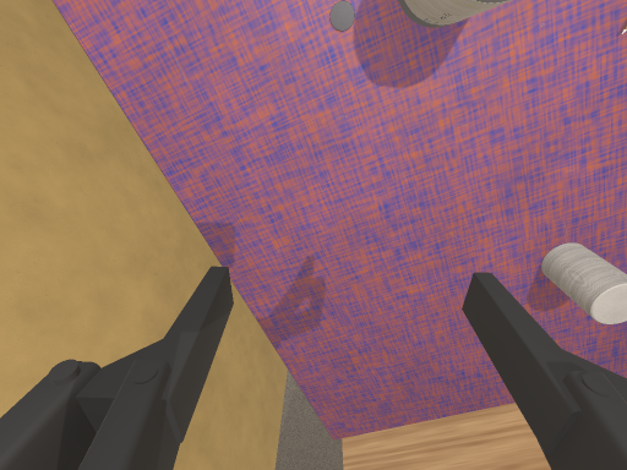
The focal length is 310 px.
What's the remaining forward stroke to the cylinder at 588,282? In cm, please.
about 14.1 centimeters
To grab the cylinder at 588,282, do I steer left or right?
right
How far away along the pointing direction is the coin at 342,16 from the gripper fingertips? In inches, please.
about 7.9 inches
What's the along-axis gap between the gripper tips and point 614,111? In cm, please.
about 19.8 centimeters
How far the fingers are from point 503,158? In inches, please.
about 9.8 inches
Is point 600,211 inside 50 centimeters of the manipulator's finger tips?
yes
